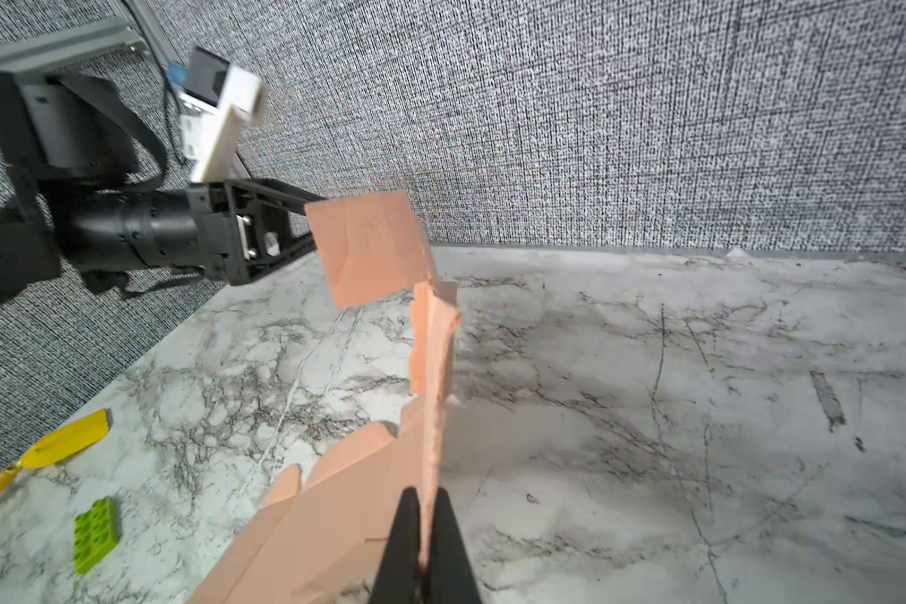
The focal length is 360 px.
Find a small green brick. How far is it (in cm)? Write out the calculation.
Location: (94, 523)
Opposite edges: (95, 501), (95, 563)
Apparent size = 563 - 501 = 62 px
Actual size ≈ 6.2 cm
Depth = focal length · actual size / apparent size = 360 · 6.2 / 62 = 36.0 cm
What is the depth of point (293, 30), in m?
0.50
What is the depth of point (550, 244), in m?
0.49
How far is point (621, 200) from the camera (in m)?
0.41
